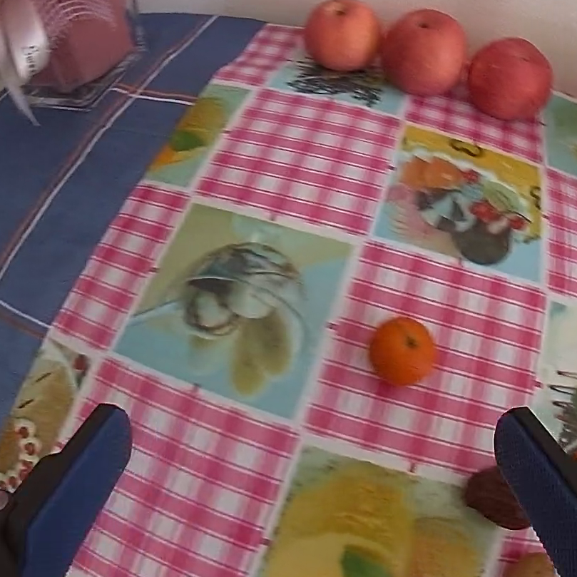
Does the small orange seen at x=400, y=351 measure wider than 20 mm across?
yes
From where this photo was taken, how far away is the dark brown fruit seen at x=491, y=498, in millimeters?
It's about 179 mm away.
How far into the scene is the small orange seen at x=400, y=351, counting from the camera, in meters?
0.21 m from the camera.
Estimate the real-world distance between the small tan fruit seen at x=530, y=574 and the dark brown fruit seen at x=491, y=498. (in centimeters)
Looks like 5 cm.
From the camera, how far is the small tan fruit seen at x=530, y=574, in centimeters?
It's 16 cm away.
